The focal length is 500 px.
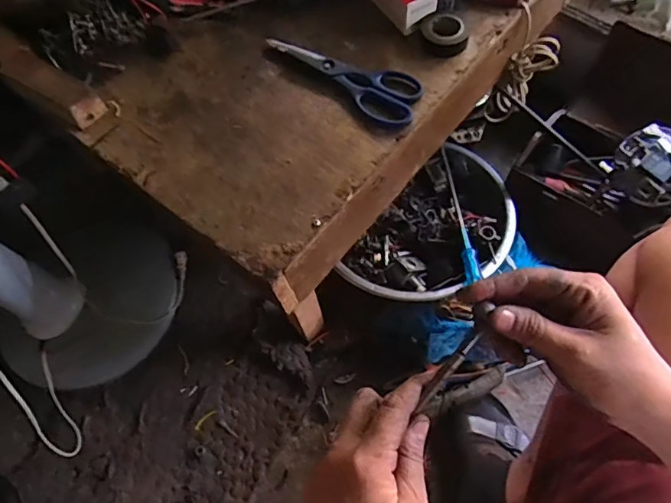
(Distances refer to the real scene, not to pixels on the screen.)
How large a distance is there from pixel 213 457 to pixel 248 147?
17.49 inches

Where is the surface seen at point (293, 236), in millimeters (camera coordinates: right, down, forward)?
(-42, -15, 494)

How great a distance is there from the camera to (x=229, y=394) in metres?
0.745

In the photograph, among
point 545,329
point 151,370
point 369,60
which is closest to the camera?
point 545,329

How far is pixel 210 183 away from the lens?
20.78 inches

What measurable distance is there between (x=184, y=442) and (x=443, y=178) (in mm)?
564

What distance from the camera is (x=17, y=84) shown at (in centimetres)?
57.0

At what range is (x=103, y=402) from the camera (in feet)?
2.437

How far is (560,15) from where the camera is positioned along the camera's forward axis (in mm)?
828

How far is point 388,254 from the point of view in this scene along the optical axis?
77.4 cm

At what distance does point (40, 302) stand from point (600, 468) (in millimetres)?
746

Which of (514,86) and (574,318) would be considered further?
(514,86)

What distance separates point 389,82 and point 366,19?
0.116 meters

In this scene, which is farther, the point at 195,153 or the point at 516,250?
the point at 516,250

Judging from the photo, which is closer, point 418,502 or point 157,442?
point 418,502

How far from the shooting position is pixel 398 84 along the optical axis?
56.8cm

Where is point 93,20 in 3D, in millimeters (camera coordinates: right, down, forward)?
(-284, -272, 585)

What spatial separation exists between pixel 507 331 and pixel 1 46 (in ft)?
2.144

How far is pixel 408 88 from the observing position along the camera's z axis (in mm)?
563

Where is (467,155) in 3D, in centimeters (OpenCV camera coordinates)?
(21.7, -15.7, 81.5)

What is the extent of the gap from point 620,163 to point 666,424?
488 millimetres

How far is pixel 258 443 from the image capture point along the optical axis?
27.92 inches

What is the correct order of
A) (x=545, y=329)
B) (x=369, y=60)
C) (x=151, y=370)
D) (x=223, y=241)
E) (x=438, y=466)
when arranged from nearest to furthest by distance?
(x=545, y=329) → (x=223, y=241) → (x=369, y=60) → (x=438, y=466) → (x=151, y=370)
